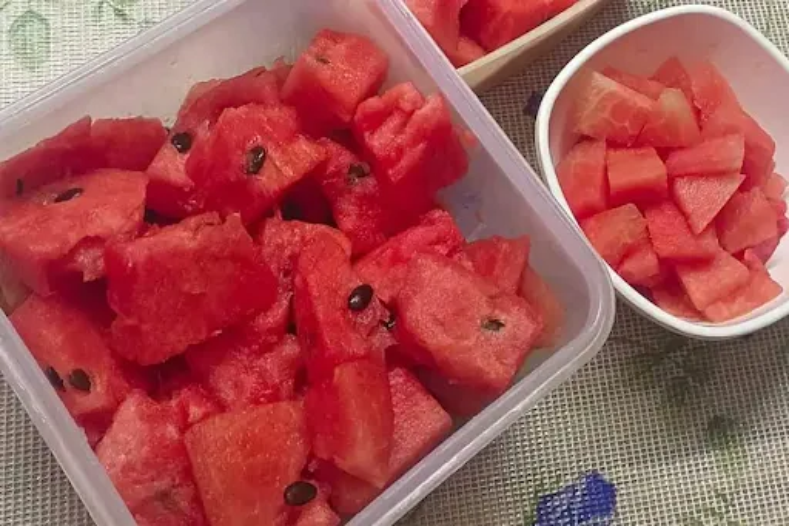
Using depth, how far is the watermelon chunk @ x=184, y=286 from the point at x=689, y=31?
~25.8cm

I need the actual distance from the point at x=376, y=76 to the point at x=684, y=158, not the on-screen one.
~13.4cm

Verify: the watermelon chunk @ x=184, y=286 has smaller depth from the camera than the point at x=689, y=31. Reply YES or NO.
YES

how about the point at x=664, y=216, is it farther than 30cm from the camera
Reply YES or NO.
YES

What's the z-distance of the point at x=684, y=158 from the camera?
~59.9cm

